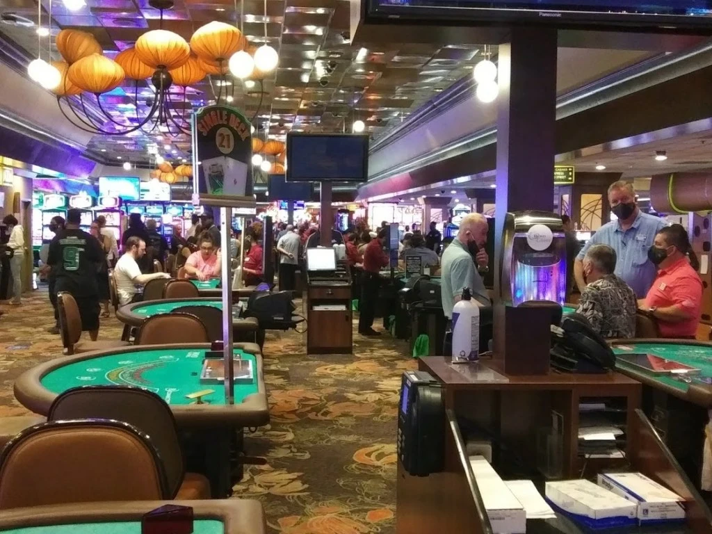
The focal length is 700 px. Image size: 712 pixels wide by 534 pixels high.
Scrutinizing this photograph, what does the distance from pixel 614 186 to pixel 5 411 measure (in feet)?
16.3

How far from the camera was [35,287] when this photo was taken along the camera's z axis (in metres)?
16.1

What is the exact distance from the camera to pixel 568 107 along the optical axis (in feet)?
26.5

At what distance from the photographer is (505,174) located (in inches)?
106

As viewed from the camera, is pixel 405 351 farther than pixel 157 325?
Yes

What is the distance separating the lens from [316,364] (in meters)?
7.79

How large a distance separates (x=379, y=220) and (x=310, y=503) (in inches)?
851

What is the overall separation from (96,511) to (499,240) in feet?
5.68

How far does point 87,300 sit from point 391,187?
11358 mm

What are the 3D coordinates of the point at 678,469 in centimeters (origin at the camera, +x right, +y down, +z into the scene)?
(92, 58, 201)

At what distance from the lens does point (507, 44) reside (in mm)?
2688

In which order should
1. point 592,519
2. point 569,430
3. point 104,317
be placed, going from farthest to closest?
point 104,317
point 569,430
point 592,519

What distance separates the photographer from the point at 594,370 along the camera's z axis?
2500 millimetres

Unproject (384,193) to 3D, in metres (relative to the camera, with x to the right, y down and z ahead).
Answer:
(0.78, -2.02, 19.34)

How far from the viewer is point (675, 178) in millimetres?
8523

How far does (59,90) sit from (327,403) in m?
4.01

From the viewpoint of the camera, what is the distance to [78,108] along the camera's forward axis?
13914 millimetres

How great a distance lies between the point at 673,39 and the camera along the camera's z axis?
2721 millimetres

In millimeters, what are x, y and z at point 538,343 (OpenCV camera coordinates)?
(673, 283, 2590)

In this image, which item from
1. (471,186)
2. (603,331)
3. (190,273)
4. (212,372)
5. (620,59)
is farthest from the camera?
(471,186)

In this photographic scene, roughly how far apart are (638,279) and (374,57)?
208 inches

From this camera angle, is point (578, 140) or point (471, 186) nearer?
point (578, 140)

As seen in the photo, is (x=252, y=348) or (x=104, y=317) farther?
(x=104, y=317)
